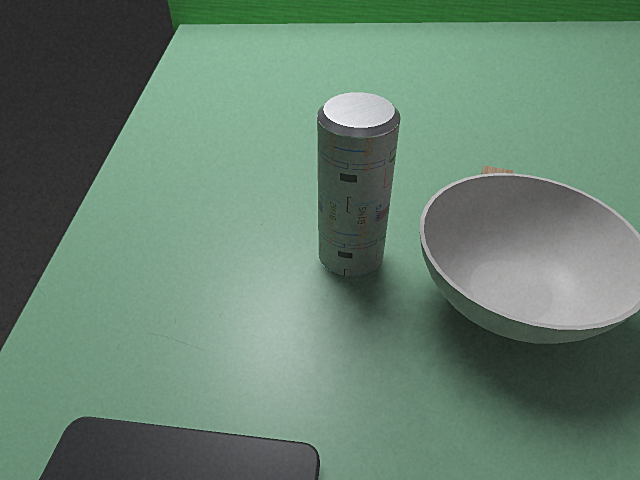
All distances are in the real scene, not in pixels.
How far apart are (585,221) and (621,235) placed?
0.029m

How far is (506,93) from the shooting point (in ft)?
1.976

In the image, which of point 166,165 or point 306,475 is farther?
point 166,165

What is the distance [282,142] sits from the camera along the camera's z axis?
52.4cm

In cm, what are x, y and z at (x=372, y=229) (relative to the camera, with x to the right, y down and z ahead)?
(3.8, -0.8, 34.6)

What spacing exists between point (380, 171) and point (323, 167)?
38 millimetres

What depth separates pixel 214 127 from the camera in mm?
547

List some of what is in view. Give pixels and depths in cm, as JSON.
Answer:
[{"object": "can", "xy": [355, 180], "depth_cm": 31.2}]

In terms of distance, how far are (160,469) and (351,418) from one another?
113 millimetres

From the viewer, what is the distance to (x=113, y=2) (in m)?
3.667

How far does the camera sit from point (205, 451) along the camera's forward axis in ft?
0.905

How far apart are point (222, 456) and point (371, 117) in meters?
0.218

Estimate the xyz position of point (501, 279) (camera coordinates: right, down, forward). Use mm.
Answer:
(141, 31, 374)

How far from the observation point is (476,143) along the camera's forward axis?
52.1 cm

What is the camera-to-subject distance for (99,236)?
0.418 meters

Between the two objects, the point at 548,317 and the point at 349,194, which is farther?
the point at 548,317

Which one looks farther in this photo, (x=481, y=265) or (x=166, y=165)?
(x=166, y=165)

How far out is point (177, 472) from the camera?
267 mm
